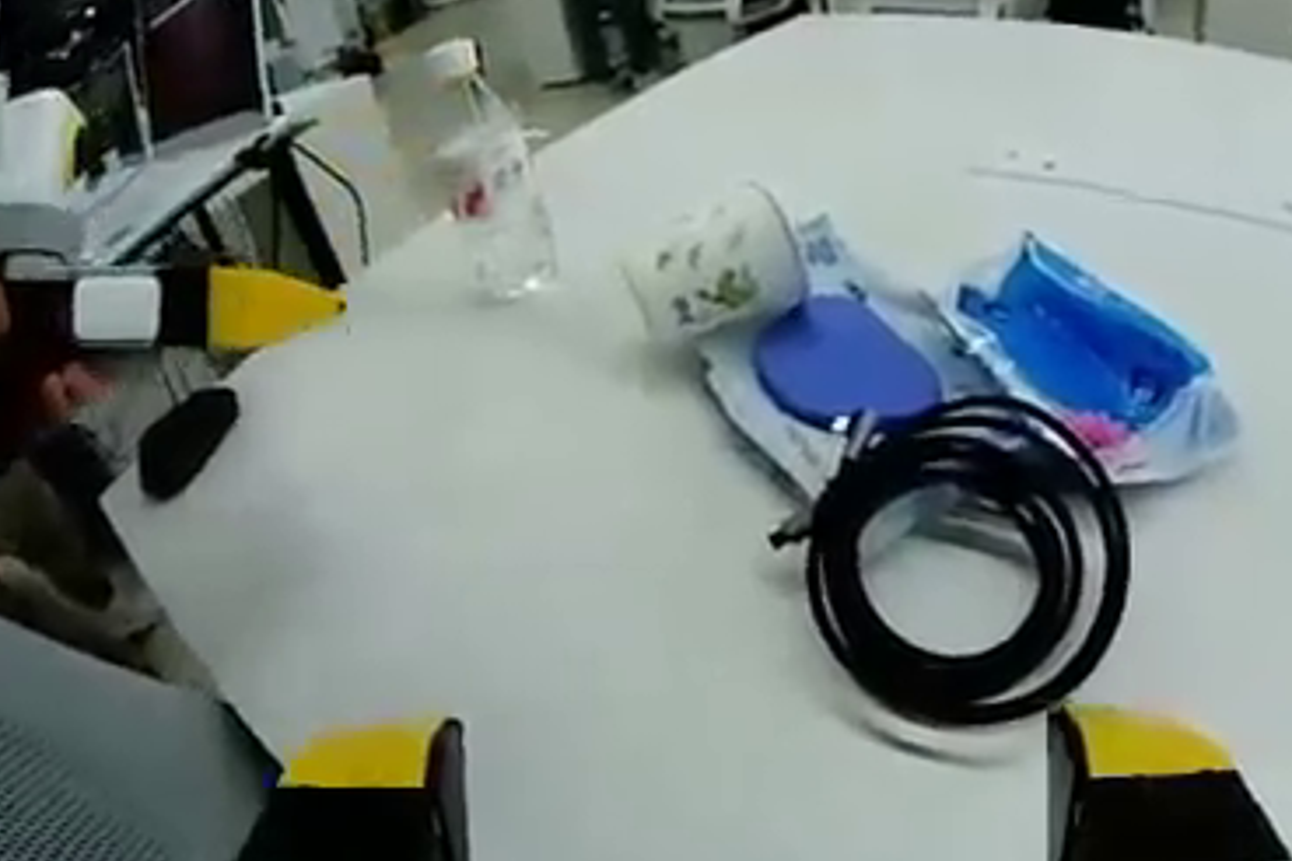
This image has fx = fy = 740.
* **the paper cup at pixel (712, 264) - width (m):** 0.084
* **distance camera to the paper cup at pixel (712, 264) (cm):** 35.5
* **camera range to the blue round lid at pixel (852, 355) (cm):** 35.7
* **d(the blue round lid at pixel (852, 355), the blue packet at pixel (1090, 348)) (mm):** 114
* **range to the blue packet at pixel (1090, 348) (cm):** 31.2
